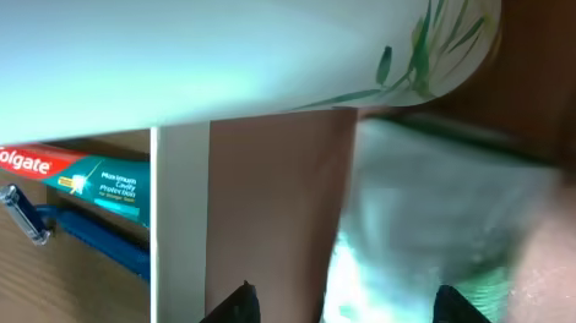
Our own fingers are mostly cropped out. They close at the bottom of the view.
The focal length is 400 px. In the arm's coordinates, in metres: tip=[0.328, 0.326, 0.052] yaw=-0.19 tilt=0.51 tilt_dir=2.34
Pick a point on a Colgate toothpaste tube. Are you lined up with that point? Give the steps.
Colgate toothpaste tube: at (107, 180)
Where the gripper would land: (411, 248)
Error right in the picture ~ -0.155 m
Error up in the picture ~ 0.015 m
Picture right, in the arm's axes = (cos(yaw), sin(yaw)) = (cos(-0.19), sin(-0.19)) = (0.982, -0.189)
Picture up, in the arm's axes = (-sin(yaw), cos(yaw)) = (0.189, 0.982)
Move = error right * picture right + error up * picture up = -0.155 * (0.982, -0.189) + 0.015 * (0.189, 0.982) = (-0.149, 0.044) m
Target = tip + move = (0.328, 0.326) + (-0.149, 0.044) = (0.179, 0.370) m
Distance to move = sqrt((-0.149)**2 + 0.044**2) = 0.155 m
Lined up (within 0.02 m)? 0.155 >= 0.02, so no
